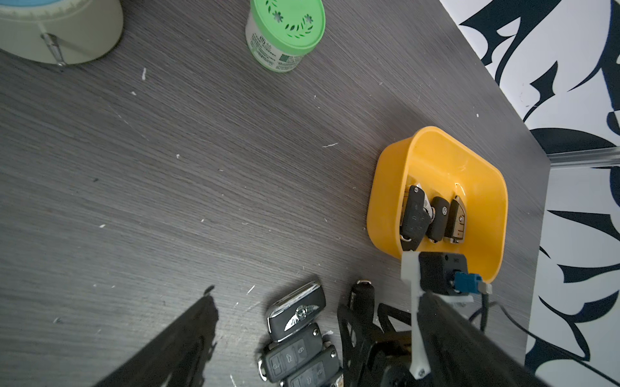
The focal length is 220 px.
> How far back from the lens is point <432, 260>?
180 mm
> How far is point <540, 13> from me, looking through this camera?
382 mm
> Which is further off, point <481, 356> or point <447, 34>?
point <447, 34>
